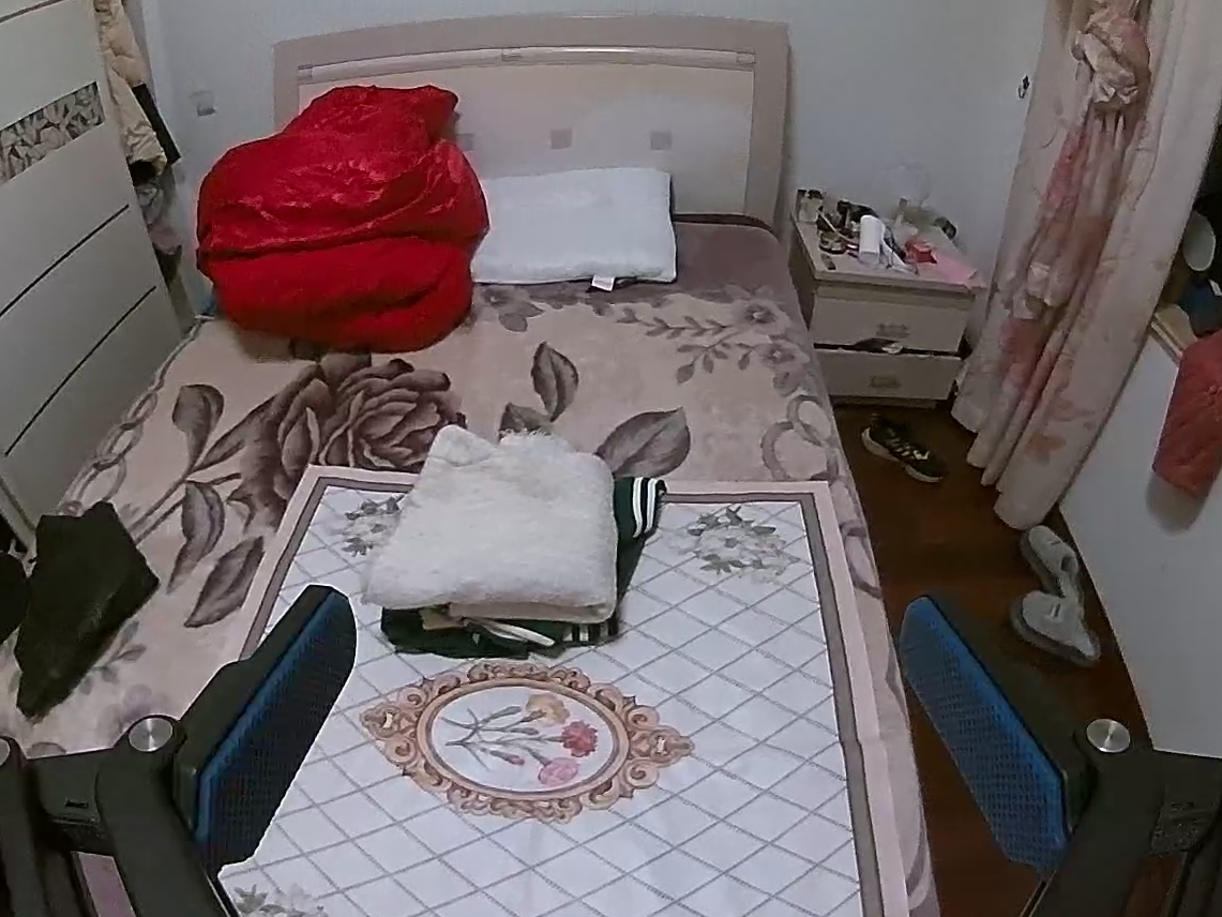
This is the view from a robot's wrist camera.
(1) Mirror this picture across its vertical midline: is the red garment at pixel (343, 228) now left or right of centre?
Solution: Right
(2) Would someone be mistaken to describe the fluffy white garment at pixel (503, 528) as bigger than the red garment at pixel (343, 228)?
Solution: Yes
